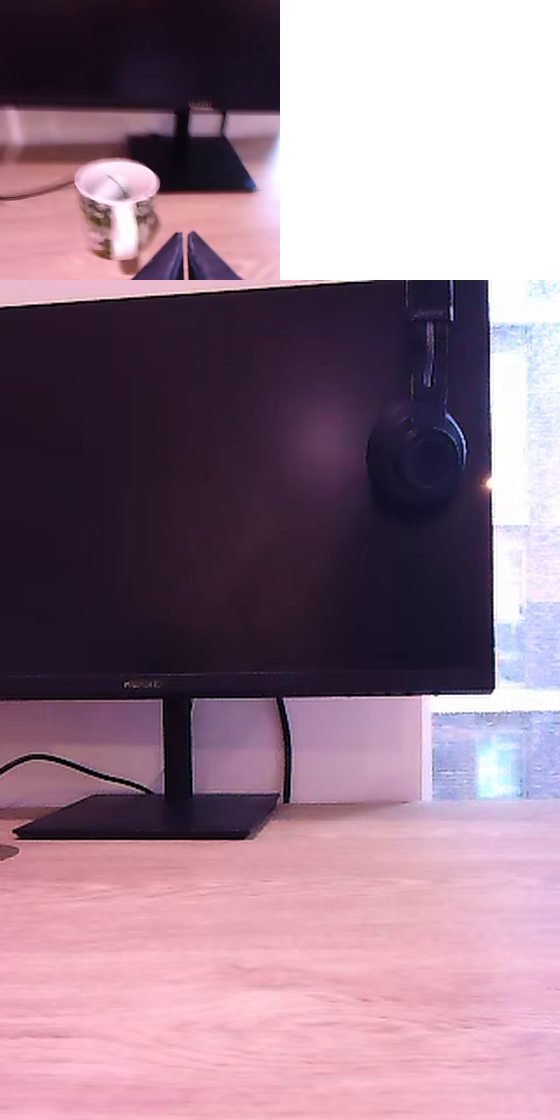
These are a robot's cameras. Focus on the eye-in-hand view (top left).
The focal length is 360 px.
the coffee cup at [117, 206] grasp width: 7.1 centimeters.
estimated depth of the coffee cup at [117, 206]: 33.7 centimeters.
